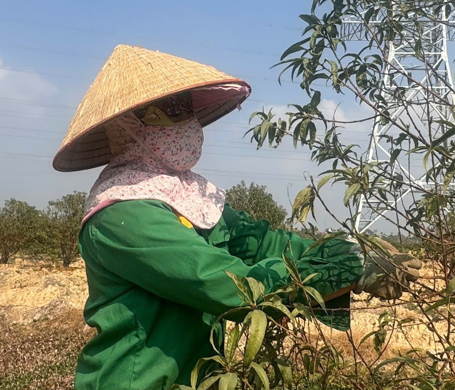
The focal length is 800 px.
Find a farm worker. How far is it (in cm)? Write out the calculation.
Location: (173, 225)
Endpoints: (122, 45), (212, 353)
Size in pixels = sqrt((212 - 122)^2 + (353 - 45)^2) = 321 px
Real size: about 63.4 cm
Depth = focal length * real size / size in pixels = 800 * 63.4 / 321 = 158.0 cm
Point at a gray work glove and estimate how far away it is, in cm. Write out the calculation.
Location: (391, 267)
Endpoints: (362, 274), (421, 267)
Size in pixels = sqrt((421 - 362)^2 + (274 - 267)^2) = 59 px
Real size: about 11.3 cm
Depth = focal length * real size / size in pixels = 800 * 11.3 / 59 = 153.2 cm
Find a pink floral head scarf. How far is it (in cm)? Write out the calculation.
Location: (157, 171)
Endpoints: (112, 154), (224, 194)
Size in pixels = sqrt((224 - 112)^2 + (194 - 154)^2) = 119 px
Real size: about 24.5 cm
Depth = focal length * real size / size in pixels = 800 * 24.5 / 119 = 164.7 cm
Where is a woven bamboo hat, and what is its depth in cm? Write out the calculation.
Location: (138, 92)
Endpoints: (54, 158), (238, 78)
Size in pixels = sqrt((238 - 54)^2 + (158 - 78)^2) = 201 px
Real size: about 41.3 cm
Depth = focal length * real size / size in pixels = 800 * 41.3 / 201 = 164.4 cm
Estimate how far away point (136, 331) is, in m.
1.541
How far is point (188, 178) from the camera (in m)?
1.717
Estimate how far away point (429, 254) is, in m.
1.669
